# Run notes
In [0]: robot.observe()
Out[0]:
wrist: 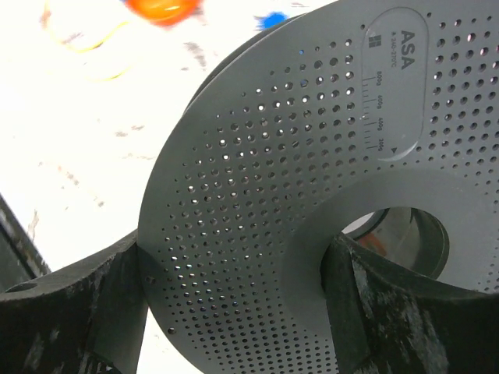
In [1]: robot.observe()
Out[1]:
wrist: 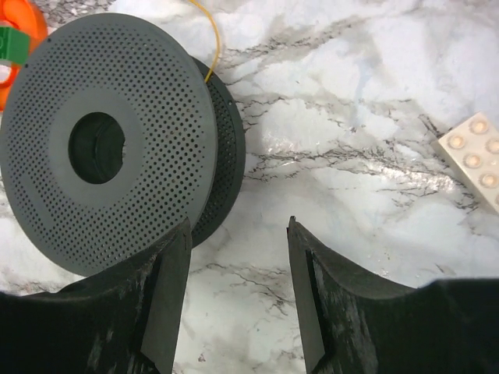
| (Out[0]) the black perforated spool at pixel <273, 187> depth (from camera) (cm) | 10.7 |
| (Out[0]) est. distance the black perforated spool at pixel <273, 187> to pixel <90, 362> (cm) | 7.3 |
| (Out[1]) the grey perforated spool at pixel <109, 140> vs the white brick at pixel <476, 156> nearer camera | white brick |
